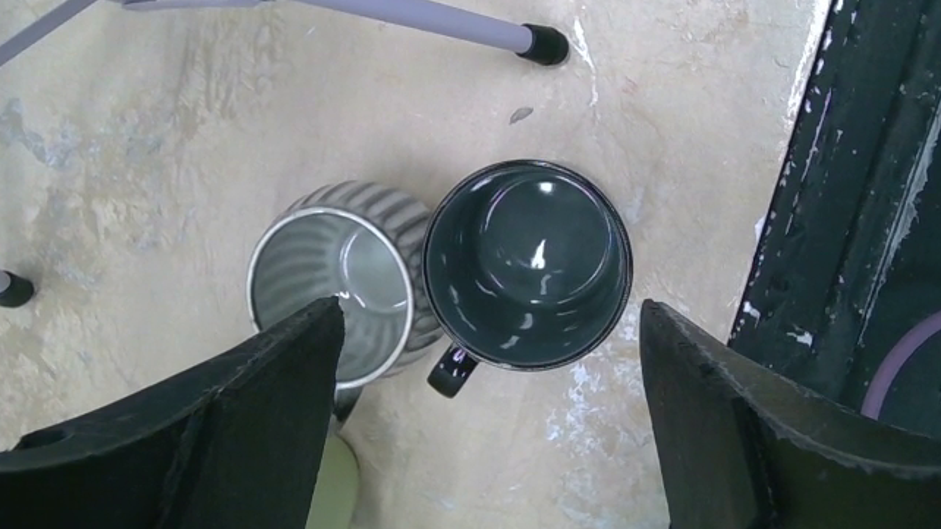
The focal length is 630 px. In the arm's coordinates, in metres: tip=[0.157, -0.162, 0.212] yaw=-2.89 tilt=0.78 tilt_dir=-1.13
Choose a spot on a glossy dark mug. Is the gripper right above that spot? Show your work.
Glossy dark mug: pixel (525, 242)
Where the gripper would land: (571, 226)
Error right in the image ≈ -0.025 m
Error up in the image ≈ -0.010 m
Image right, in the arm's axes = (cos(yaw), sin(yaw)) = (cos(-2.89), sin(-2.89)) = (-0.969, -0.249)
Image up, in the arm's axes = (-sin(yaw), cos(yaw)) = (0.249, -0.969)
Move = error right · image right + error up · image up = -0.025 · (-0.969, -0.249) + (-0.010) · (0.249, -0.969) = (0.022, 0.016) m
New position = tip + move = (0.157, -0.162) + (0.022, 0.016) = (0.179, -0.146) m
Length of the move = √(0.022² + 0.016²) = 0.027 m
Lined up (within 0.02 m)? 0.027 ≥ 0.02, so no
